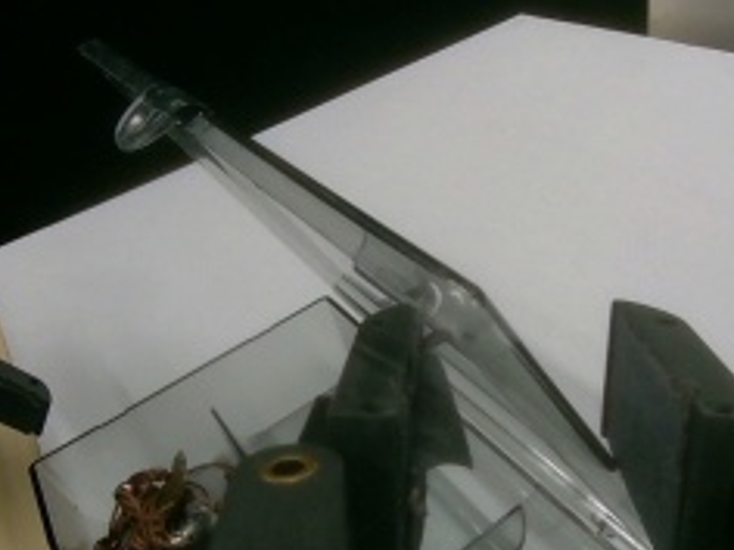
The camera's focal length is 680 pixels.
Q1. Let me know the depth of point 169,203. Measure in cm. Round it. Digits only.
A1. 49

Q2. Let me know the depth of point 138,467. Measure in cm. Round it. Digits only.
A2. 26

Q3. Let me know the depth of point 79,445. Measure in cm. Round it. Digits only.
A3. 25

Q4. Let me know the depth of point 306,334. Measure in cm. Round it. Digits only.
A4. 28

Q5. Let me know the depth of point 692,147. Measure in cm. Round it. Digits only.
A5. 38

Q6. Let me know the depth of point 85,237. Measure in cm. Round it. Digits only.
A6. 48

